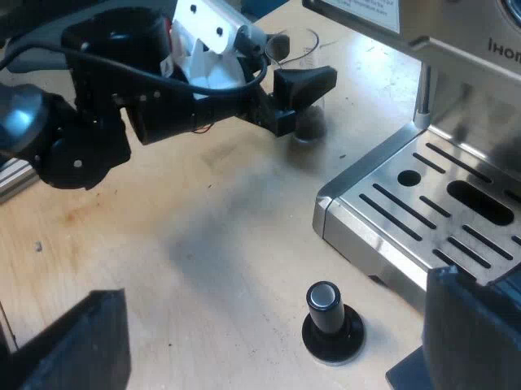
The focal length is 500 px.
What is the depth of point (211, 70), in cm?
41.7
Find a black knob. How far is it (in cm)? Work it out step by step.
Location: (334, 333)
Endpoints: (305, 343), (350, 307)
Size in pixels = √((350 - 305)² + (343 - 307)²) = 58 px
True size ≈ 4.7 cm
Distance from the camera = focal length · true size / size in pixels = 500 · 4.7 / 58 = 40.5 cm
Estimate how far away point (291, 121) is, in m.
0.439
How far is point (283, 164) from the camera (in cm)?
54.0
